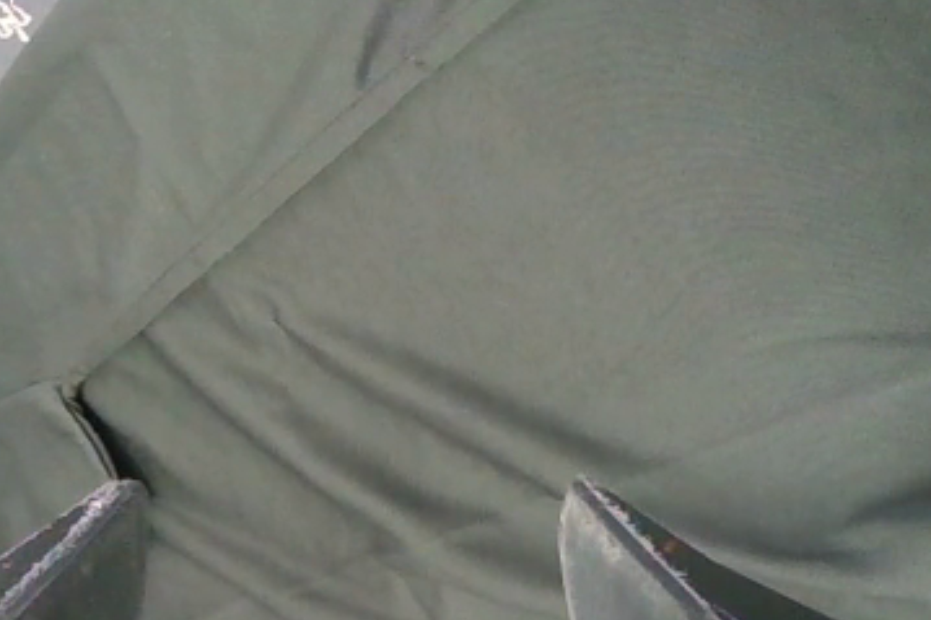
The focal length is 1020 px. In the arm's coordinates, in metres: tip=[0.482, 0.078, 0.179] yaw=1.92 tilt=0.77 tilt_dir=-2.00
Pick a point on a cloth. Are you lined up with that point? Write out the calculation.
Cloth: pixel (667, 120)
Spot straight below the gripper: (704, 263)
Gap right in the picture ≈ -0.013 m
Gap up in the picture ≈ 0.037 m
Picture right, in the arm's axes = (cos(yaw), sin(yaw)) = (cos(1.92), sin(1.92)) = (-0.342, 0.940)
Picture up, in the arm's axes = (-sin(yaw), cos(yaw)) = (-0.940, -0.342)
Move = gap right × picture right + gap up × picture up = -0.013 × (-0.342, 0.940) + 0.037 × (-0.940, -0.342) = (-0.030, -0.025) m
Target = tip + move = (0.482, 0.078) + (-0.030, -0.025) = (0.452, 0.053) m
Length of the move = √((-0.030)² + (-0.025)²) = 0.039 m
Lined up (within 0.02 m)? 0.039 ≥ 0.02, so no
